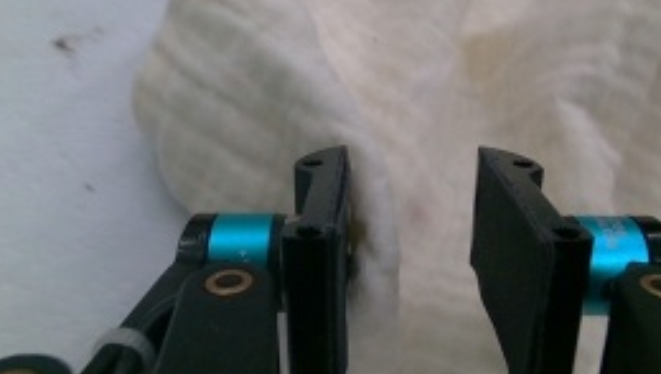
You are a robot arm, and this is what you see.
* **depth at the spot at (67, 329):** 12.1 centimeters
* **the spot at (319, 75) distance from the spot at (52, 194):** 7.3 centimeters
* **nearest to cam (the spot at (405, 240)|the spot at (16, 69)):** the spot at (405, 240)
* **closer one (the spot at (319, 75), the spot at (52, 194)):** the spot at (319, 75)
* **the spot at (481, 329) depth:** 11.0 centimeters
* **est. distance the spot at (16, 69) to the spot at (169, 69):** 5.6 centimeters
* **the spot at (169, 69) depth value:** 11.8 centimeters
